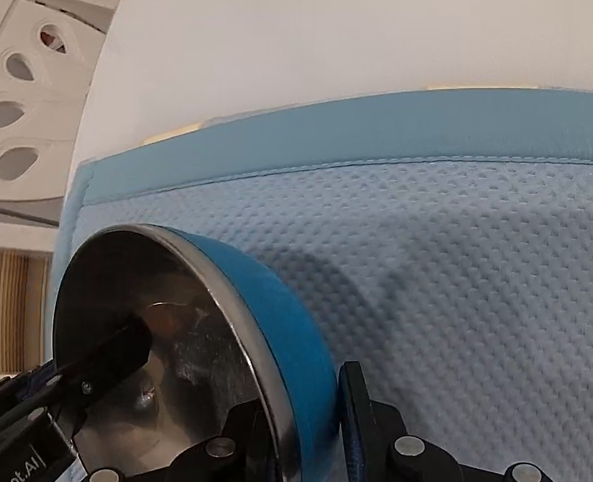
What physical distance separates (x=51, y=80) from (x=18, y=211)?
15.9 centimetres

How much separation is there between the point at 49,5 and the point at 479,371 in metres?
0.57

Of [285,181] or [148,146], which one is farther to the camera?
[148,146]

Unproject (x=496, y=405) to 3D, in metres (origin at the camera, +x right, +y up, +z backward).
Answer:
(0.079, -0.063, -0.127)

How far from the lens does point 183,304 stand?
158mm

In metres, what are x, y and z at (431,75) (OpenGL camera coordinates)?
(0.064, 0.080, -0.165)

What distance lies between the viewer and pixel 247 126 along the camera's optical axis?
0.665ft

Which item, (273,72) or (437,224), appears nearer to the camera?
(437,224)

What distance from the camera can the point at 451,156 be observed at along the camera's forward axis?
15.3 cm

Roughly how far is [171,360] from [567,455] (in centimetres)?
17.6

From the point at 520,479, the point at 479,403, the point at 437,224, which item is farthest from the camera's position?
the point at 437,224

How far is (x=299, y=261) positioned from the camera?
6.87 inches

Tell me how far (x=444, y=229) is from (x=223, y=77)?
16.0 cm

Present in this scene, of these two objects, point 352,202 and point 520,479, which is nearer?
point 520,479

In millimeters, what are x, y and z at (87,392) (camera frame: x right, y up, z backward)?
(-82, -57, -126)

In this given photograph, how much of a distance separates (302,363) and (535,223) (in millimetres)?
109

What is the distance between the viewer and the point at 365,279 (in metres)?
0.16

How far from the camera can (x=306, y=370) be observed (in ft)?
0.31

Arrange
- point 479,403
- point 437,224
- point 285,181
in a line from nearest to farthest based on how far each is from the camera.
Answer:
point 479,403 < point 437,224 < point 285,181

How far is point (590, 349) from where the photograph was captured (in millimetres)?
115

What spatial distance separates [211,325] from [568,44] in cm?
21.7

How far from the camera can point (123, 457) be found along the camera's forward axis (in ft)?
0.46

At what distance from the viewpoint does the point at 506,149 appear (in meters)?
0.14
